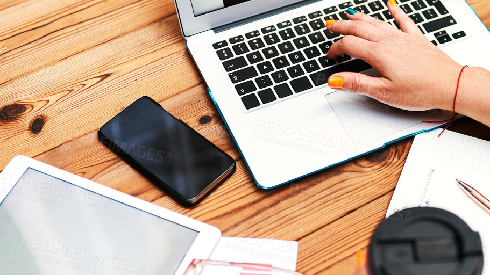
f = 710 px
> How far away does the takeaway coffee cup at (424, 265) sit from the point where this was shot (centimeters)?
53.5 cm
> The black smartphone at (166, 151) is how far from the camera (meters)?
0.766 m
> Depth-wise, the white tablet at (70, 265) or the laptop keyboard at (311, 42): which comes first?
the white tablet
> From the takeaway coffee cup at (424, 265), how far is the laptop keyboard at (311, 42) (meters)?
0.381 m
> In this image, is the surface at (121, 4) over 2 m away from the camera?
no
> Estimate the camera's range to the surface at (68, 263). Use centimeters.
69.5 cm
